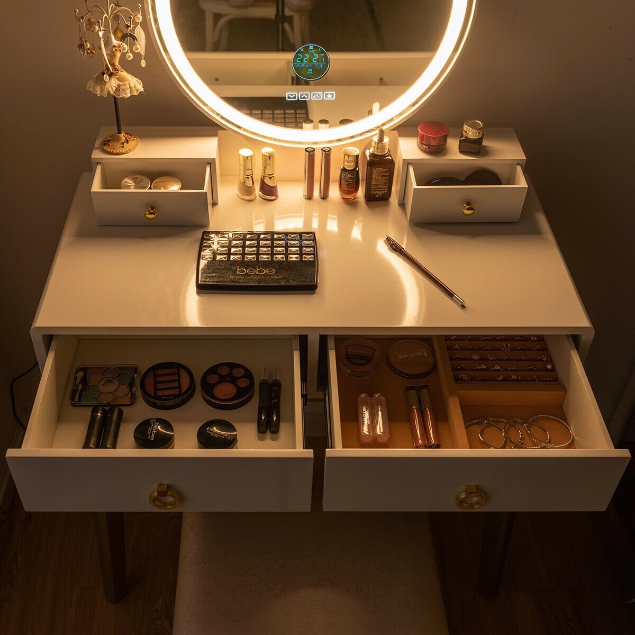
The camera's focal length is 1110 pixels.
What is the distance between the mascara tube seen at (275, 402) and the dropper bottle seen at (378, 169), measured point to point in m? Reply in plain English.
I'd say 0.39 metres.
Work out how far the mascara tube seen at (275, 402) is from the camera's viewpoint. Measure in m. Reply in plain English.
Somewhere near 1.52 metres.
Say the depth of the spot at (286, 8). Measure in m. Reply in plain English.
Estimated at 1.53 metres.
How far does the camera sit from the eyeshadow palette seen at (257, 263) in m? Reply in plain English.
It's 1.54 metres away.
